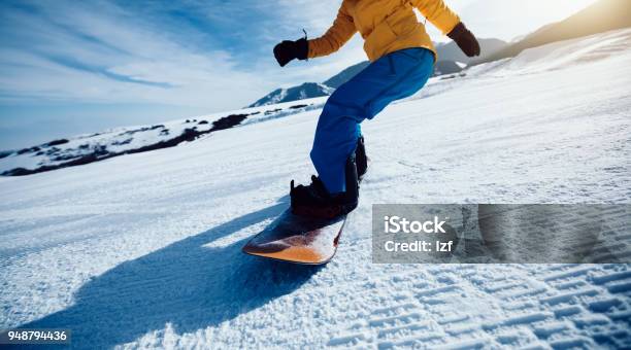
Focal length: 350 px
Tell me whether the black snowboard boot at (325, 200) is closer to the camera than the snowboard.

no

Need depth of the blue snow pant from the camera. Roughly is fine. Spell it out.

one hundred thirty-five centimetres

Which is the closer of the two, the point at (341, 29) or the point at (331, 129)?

the point at (331, 129)

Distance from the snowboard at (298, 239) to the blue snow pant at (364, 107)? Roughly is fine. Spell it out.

fifty-seven centimetres

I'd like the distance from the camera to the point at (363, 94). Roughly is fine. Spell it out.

one hundred thirty-three centimetres

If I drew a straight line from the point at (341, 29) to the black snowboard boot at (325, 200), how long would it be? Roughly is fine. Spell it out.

eighty-six centimetres

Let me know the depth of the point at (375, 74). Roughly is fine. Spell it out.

one hundred thirty-three centimetres

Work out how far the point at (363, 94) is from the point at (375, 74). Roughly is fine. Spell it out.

nine centimetres

